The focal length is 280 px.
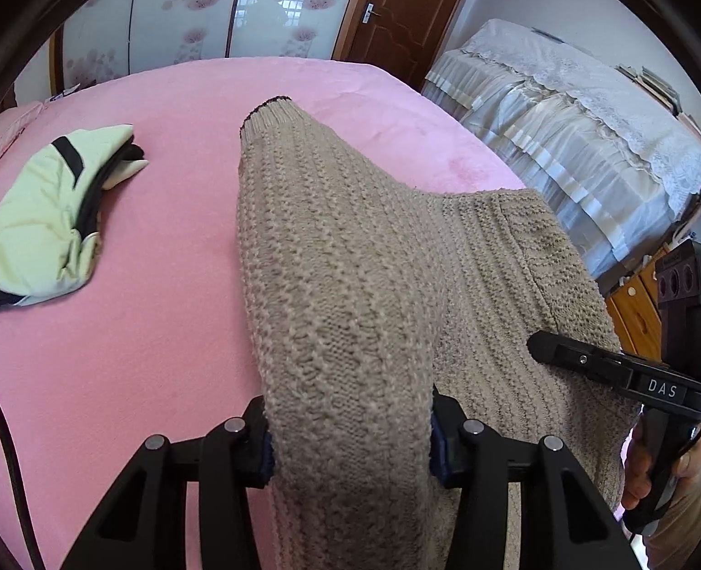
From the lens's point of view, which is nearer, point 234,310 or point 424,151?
point 234,310

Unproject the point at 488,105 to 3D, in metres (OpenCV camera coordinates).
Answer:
(0.652, -0.866, 1.011)

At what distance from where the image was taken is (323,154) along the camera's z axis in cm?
14.6

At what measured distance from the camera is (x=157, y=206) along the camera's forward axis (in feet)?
0.84

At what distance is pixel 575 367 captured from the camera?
12.4 cm

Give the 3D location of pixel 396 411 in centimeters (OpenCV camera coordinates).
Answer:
(1.5, 4.1, 8.4)

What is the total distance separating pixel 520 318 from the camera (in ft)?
0.52

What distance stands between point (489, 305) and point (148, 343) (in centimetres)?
24.8

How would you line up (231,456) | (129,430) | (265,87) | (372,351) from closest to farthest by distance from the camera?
1. (231,456)
2. (372,351)
3. (129,430)
4. (265,87)

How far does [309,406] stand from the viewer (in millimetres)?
82

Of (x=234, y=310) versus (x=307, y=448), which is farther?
(x=234, y=310)

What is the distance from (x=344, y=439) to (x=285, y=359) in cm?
3.3

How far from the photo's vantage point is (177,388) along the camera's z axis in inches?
6.34

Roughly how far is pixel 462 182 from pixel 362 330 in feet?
1.46

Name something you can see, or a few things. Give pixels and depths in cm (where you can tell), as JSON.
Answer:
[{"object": "pale green garment", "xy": [47, 211]}, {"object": "beige knit sweater", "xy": [352, 275], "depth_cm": 10.4}, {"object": "pink bed", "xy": [147, 220], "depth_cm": 24.1}]

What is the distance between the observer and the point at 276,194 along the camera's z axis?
12.9 centimetres

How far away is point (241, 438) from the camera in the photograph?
0.234 feet

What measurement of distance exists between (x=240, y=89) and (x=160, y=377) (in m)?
0.69
